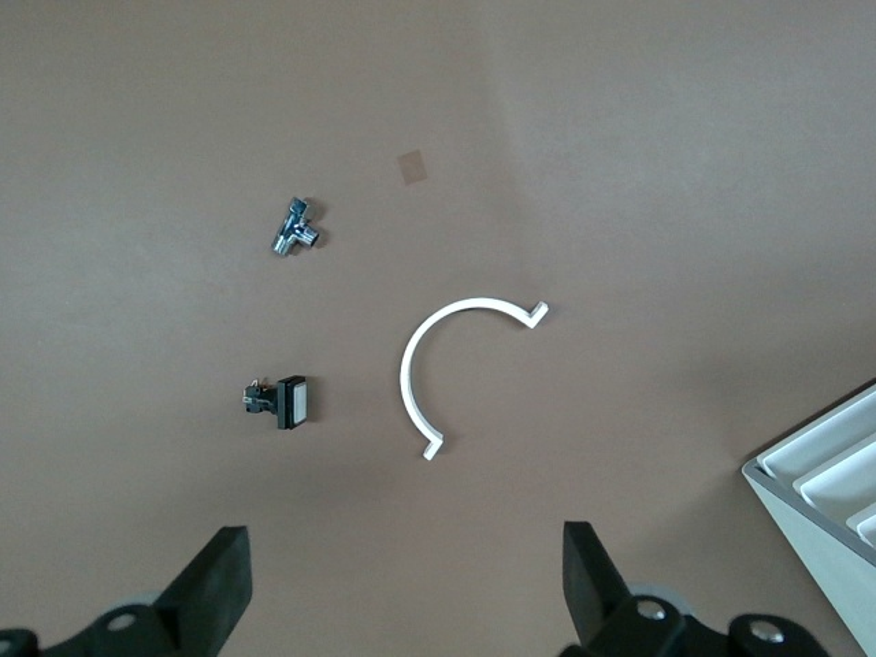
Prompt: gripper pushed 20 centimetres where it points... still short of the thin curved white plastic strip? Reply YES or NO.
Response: YES.

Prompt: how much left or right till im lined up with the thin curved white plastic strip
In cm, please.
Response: Right by 5 centimetres.

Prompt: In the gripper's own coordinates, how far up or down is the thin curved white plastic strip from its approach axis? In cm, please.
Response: Up by 6 centimetres.

